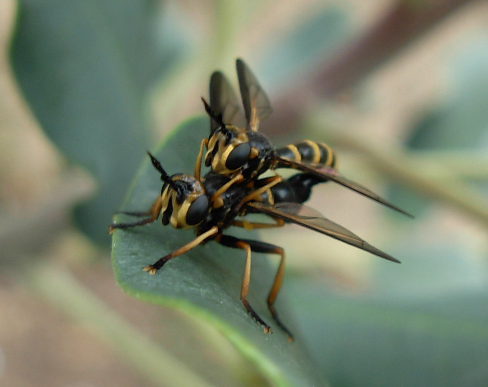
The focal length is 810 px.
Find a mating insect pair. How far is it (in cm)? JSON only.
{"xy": [247, 186], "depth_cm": 4.5}
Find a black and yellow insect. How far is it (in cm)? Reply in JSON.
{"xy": [228, 210], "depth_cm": 4.3}
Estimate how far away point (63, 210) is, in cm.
5.3
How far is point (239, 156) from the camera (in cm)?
4.3
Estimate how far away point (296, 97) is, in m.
0.062
